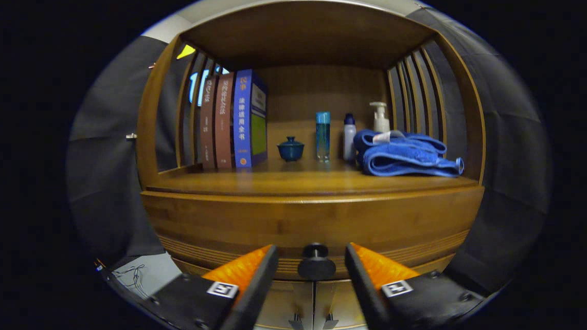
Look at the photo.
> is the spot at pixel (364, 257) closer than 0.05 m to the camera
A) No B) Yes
A
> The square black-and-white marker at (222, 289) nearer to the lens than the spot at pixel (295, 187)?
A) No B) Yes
B
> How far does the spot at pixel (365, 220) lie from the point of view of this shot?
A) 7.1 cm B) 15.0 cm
B
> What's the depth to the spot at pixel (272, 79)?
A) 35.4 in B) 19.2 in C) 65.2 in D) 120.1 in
B
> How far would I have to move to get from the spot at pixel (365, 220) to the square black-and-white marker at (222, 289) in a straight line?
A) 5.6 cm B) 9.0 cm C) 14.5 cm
C
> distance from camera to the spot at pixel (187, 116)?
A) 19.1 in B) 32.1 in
B
